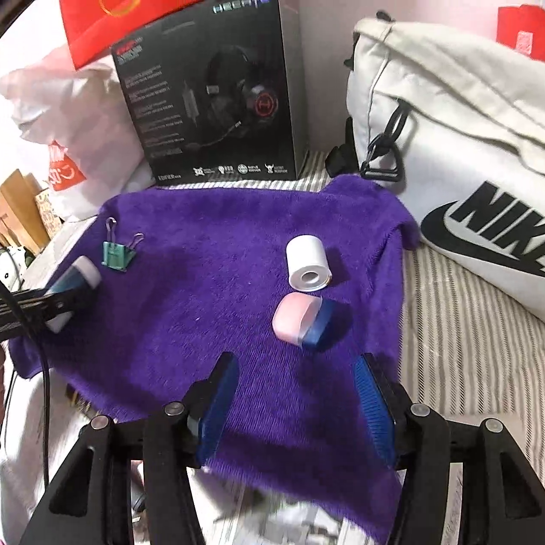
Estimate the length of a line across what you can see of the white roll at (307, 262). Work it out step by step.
Physical size ≈ 2.8 cm
Endpoints: (287, 265), (327, 261)
Apparent size = √((327 - 287)² + (265 - 261)²) = 40 px
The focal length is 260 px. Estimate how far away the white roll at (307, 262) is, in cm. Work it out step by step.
Distance from the camera = focal length · physical size / apparent size = 260 · 2.8 / 40 = 18.2 cm
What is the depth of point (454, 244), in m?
0.178
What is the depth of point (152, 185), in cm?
32.9
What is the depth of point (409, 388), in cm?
14.9
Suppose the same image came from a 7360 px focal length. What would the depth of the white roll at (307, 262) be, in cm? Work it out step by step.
Distance from the camera = focal length · physical size / apparent size = 7360 · 2.8 / 40 = 515.2 cm
